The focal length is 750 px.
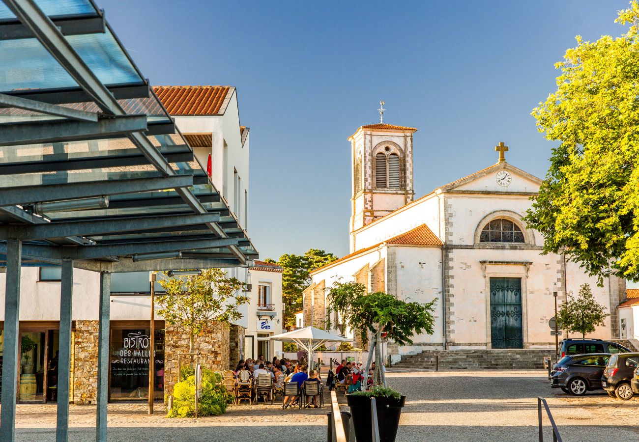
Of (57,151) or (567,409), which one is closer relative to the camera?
(57,151)

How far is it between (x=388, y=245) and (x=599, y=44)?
78.8 feet

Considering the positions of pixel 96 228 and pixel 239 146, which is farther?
pixel 239 146

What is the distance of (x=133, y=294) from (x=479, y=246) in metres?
28.3

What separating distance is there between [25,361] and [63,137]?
1857 cm

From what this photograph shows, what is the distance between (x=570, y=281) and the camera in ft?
150

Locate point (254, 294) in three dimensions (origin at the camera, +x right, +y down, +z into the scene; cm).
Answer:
(-389, 445, 4503)

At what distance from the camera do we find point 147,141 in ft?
20.2

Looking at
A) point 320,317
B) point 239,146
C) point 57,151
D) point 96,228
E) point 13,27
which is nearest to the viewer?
point 13,27

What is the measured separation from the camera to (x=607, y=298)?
46.1 meters

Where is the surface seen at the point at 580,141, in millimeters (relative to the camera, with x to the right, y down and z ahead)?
(7893, -2403, 22656)

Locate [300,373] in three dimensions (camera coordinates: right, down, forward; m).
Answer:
(-0.53, 4.17, 20.38)

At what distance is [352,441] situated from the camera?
8.49m

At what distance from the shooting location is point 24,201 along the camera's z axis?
6949 millimetres

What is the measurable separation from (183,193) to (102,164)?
93 centimetres

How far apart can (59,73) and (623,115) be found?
60.0 feet

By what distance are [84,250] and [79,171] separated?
255 centimetres

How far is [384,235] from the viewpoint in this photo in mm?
56219

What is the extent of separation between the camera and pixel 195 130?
2197 centimetres

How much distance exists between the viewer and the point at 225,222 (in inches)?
384

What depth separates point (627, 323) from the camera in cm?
4478

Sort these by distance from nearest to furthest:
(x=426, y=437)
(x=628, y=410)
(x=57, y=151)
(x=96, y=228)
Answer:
1. (x=57, y=151)
2. (x=96, y=228)
3. (x=426, y=437)
4. (x=628, y=410)

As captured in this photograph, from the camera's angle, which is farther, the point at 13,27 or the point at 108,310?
the point at 108,310
